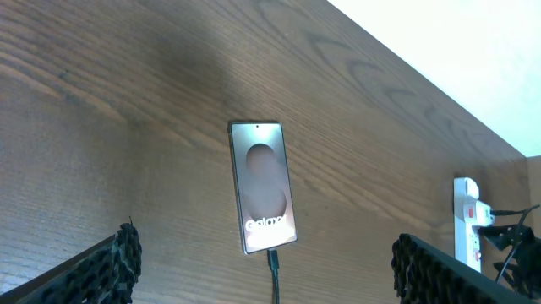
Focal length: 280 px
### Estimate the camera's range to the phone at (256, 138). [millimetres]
about 360 mm

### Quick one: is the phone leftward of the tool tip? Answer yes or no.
yes

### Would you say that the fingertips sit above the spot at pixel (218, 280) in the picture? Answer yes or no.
yes

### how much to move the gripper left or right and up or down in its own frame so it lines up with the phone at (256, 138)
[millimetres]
left 21 mm, down 69 mm

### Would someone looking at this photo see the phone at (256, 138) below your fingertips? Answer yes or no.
no

